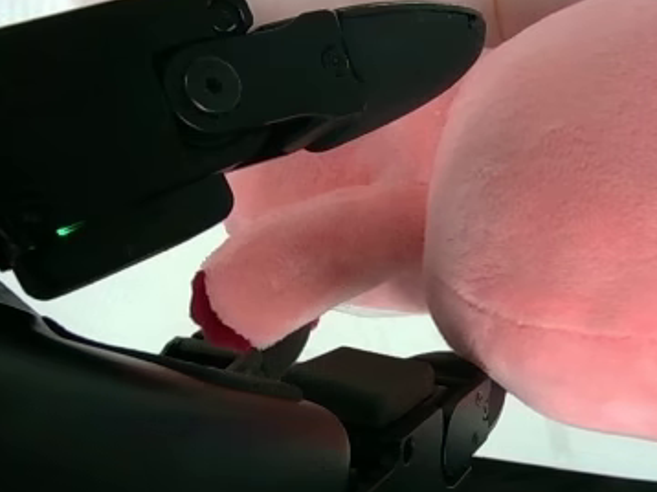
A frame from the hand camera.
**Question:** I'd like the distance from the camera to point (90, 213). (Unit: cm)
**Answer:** Point (90, 213) sits about 8.0 centimeters away.

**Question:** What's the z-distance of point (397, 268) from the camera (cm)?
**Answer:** 14.7 centimeters from the camera.

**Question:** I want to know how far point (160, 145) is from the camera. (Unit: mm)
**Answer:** 83 millimeters or so.

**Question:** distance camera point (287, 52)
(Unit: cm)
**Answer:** Somewhere near 9.0 centimeters.

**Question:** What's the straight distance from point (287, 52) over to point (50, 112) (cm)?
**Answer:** Looks like 2.9 centimeters.

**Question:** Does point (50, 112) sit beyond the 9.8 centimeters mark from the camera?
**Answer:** No.

